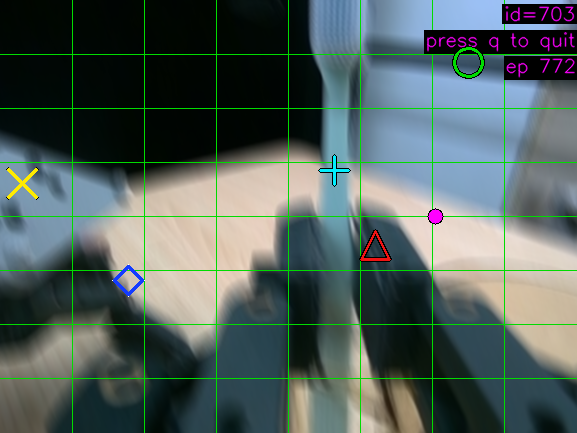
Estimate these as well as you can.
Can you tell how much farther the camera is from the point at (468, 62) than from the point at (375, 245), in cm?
95.0 cm.
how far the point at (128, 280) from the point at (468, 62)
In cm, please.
106.9 cm.
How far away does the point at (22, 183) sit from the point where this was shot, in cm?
11.1 cm.
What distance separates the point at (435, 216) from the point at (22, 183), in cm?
35.8 cm.
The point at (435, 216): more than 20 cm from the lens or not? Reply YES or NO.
YES.
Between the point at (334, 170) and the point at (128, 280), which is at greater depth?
The point at (128, 280).
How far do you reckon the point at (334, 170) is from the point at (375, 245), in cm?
2.6 cm.
